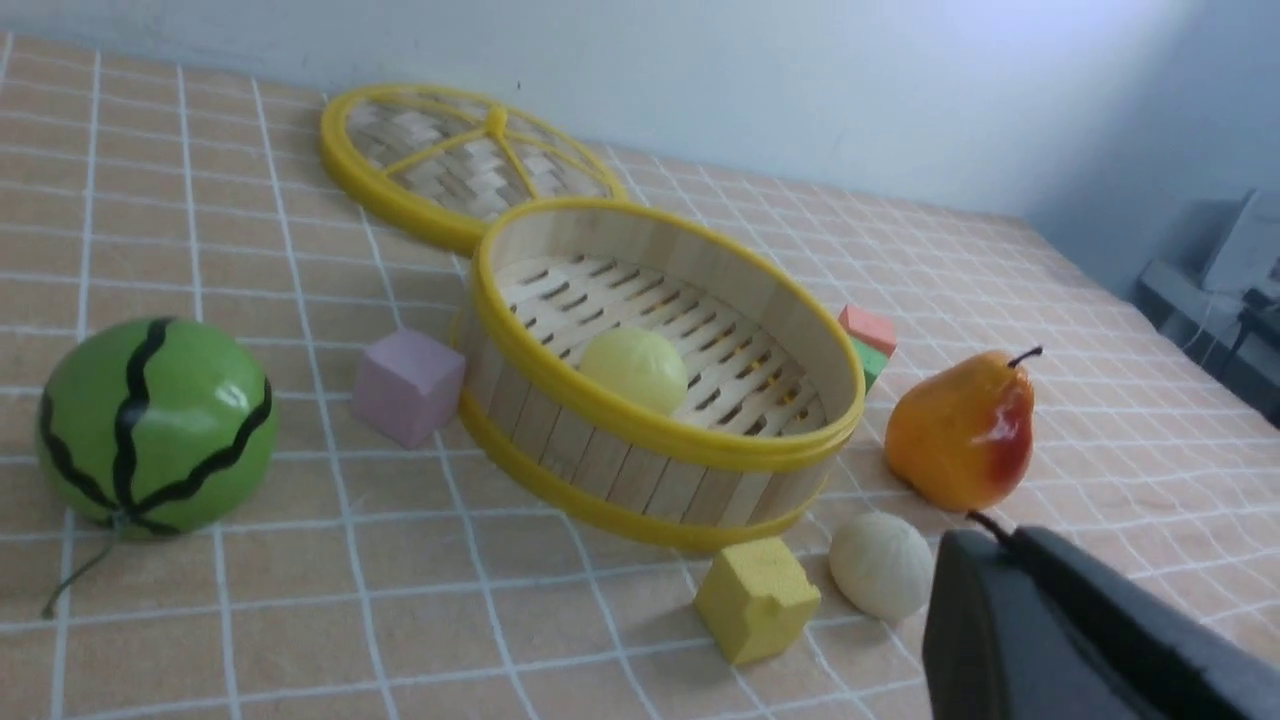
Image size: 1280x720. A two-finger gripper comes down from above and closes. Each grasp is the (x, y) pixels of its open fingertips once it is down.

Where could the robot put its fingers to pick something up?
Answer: [[16, 461], [279, 396]]

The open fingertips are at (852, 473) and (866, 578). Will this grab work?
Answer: No

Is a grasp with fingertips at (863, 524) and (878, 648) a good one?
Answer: Yes

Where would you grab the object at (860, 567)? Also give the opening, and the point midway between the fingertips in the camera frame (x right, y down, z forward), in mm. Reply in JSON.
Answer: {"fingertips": [[801, 556], [924, 611]], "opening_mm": 65, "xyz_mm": [105, 103, 437]}

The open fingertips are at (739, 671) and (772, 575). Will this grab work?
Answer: Yes

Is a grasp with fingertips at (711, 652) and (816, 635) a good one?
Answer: Yes

